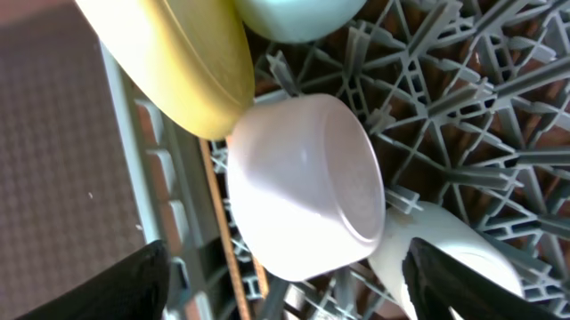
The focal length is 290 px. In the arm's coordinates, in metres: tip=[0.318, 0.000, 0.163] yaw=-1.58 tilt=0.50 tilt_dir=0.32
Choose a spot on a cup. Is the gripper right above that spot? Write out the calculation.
Cup: pixel (432, 225)
Spot straight below the gripper: (298, 235)
Gap right in the picture ≈ 0.073 m
Gap up in the picture ≈ 0.000 m
Picture right, in the arm's axes = (cos(yaw), sin(yaw)) = (cos(-1.58), sin(-1.58)) = (-0.009, -1.000)
Picture up, in the arm's axes = (-sin(yaw), cos(yaw)) = (1.000, -0.009)
Move = gap right · picture right + gap up · picture up = 0.073 · (-0.009, -1.000) + 0.000 · (1.000, -0.009) = (-0.001, -0.073) m
Goal = tip + move = (0.318, 0.000) + (-0.001, -0.073) = (0.317, -0.073) m
Distance to move = √((-0.001)² + (-0.073)²) = 0.073 m
Lined up (within 0.02 m)? 0.073 ≥ 0.02, so no
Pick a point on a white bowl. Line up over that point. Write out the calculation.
White bowl: pixel (305, 188)
Spot straight below the gripper: (298, 235)
Gap right in the picture ≈ 0.003 m
Gap up in the picture ≈ 0.023 m
Picture right, in the arm's axes = (cos(yaw), sin(yaw)) = (cos(-1.58), sin(-1.58)) = (-0.009, -1.000)
Picture up, in the arm's axes = (-sin(yaw), cos(yaw)) = (1.000, -0.009)
Move = gap right · picture right + gap up · picture up = 0.003 · (-0.009, -1.000) + 0.023 · (1.000, -0.009) = (0.023, -0.003) m
Goal = tip + move = (0.318, 0.000) + (0.023, -0.003) = (0.341, -0.003) m
Distance to move = √(0.023² + (-0.003)²) = 0.023 m
Already lined up (within 0.02 m)? 0.023 ≥ 0.02, so no
